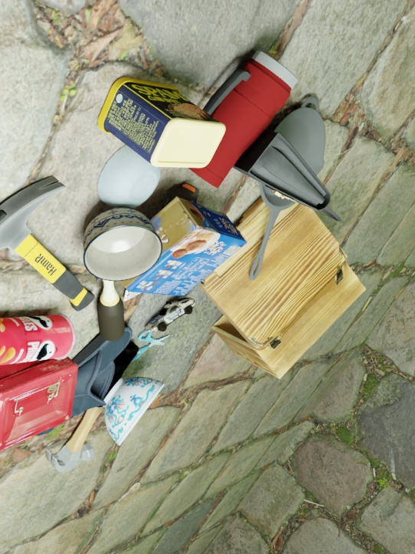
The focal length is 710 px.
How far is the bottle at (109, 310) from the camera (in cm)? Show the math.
Edge pixels: (109, 280), (111, 341)
Physical size across the line of sight ≈ 10.1 cm
Apparent size = √((111 − 109)² + (341 − 280)²) = 61 px
Distance from the camera = focal length × physical size / apparent size = 710 × 10.1 / 61 = 117.6 cm
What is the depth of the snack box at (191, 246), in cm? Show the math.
Edge pixels: (128, 292), (222, 214)
Physical size across the line of sight ≈ 20.0 cm
Apparent size = √((222 − 128)² + (292 − 214)²) = 122 px
Distance from the camera = focal length × physical size / apparent size = 710 × 20.0 / 122 = 116.4 cm
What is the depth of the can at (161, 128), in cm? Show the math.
Edge pixels: (110, 88), (211, 160)
Physical size across the line of sight ≈ 16.3 cm
Apparent size = √((211 − 110)² + (160 − 88)²) = 124 px
Distance from the camera = focal length × physical size / apparent size = 710 × 16.3 / 124 = 93.3 cm
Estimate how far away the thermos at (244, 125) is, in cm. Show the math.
Edge pixels: (278, 63), (191, 171)
Physical size across the line of sight ≈ 20.9 cm
Apparent size = √((278 − 191)² + (171 − 63)²) = 139 px
Distance from the camera = focal length × physical size / apparent size = 710 × 20.9 / 139 = 106.8 cm
